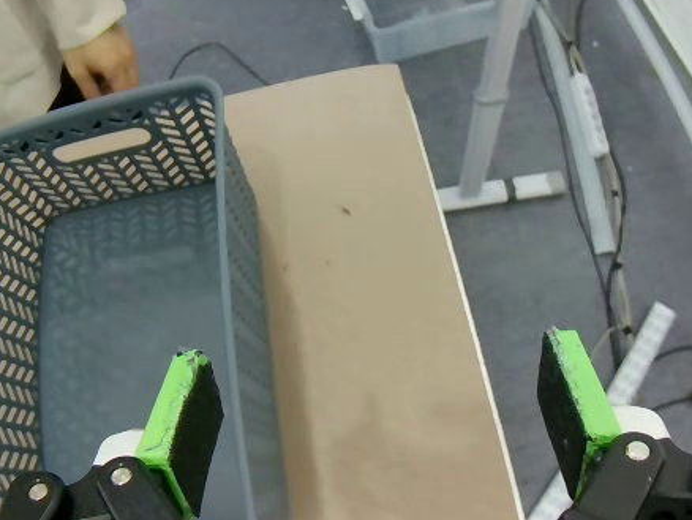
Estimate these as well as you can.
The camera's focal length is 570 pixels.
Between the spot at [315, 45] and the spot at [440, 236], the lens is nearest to the spot at [440, 236].
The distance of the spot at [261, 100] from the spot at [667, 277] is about 1.22 m.
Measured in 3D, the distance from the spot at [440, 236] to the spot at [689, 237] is 1.23 m.
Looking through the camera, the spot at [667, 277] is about 1.31 m away.
